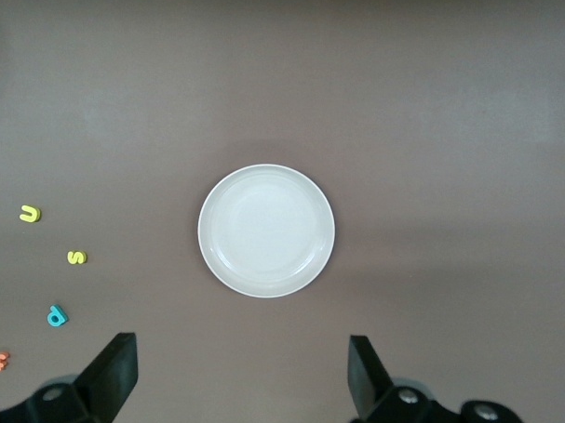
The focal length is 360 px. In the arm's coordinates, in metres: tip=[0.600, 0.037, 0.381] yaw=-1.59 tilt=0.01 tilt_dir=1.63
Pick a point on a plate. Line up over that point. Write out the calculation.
Plate: at (265, 230)
Going straight down, the gripper lands at: (263, 223)
Offset right in the picture ≈ 0.004 m
Offset up in the picture ≈ -0.010 m
Picture right, in the arm's axes = (cos(yaw), sin(yaw)) = (cos(-1.59), sin(-1.59)) = (-0.019, -1.000)
Picture up, in the arm's axes = (-sin(yaw), cos(yaw)) = (1.000, -0.019)
Move = offset right × picture right + offset up × picture up = 0.004 × (-0.019, -1.000) + (-0.010) × (1.000, -0.019) = (-0.010, -0.004) m
Target = tip + move = (0.600, 0.037) + (-0.010, -0.004) = (0.590, 0.033) m
Distance to move = √((-0.010)² + (-0.004)²) = 0.011 m
Already lined up (within 0.02 m)? 0.011 < 0.02, so yes
